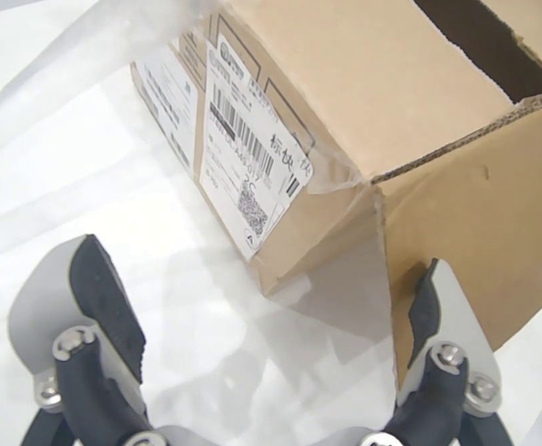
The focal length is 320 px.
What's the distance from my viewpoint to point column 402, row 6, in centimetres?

16.0 centimetres

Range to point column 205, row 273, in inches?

10.2 inches

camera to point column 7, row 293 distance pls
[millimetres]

209 millimetres

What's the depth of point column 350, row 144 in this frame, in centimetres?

12.2 centimetres

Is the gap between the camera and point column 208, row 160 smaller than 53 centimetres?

yes

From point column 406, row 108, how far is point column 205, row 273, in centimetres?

18.7 centimetres

